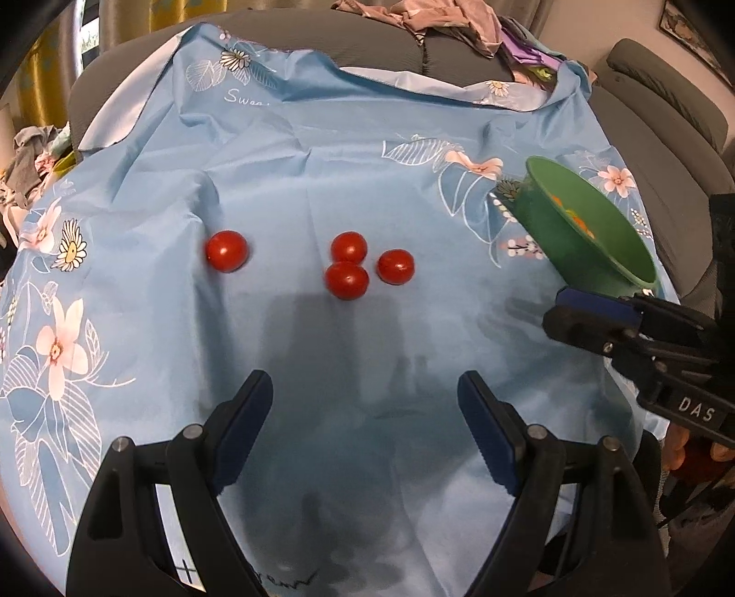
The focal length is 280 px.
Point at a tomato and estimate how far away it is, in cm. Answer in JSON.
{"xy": [345, 278], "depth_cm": 18.5}
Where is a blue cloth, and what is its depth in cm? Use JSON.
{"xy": [366, 488], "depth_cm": 12.7}
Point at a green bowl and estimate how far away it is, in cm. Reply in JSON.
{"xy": [593, 264], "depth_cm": 18.1}
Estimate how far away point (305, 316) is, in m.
0.18
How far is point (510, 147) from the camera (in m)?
0.44
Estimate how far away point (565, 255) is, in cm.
20.2
